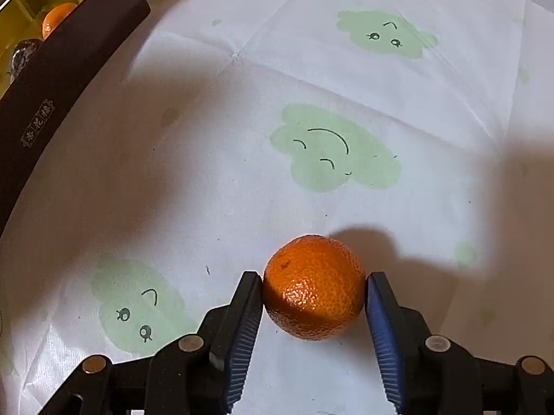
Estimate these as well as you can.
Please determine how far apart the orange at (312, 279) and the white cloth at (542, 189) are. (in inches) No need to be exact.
5 inches
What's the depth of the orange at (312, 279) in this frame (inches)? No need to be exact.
4 inches
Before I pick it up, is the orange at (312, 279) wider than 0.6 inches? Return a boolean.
true
